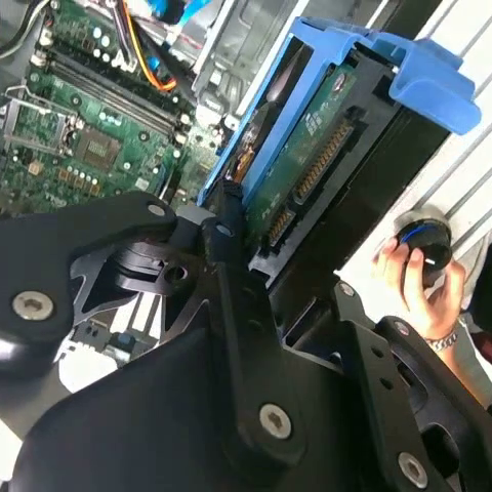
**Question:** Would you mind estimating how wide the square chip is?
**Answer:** About 1.6 inches.

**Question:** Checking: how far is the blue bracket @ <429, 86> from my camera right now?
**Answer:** About 3.7 inches.

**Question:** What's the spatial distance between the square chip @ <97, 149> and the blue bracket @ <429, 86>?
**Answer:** About 15.6 inches.

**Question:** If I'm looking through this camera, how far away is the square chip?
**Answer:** About 17.1 inches.

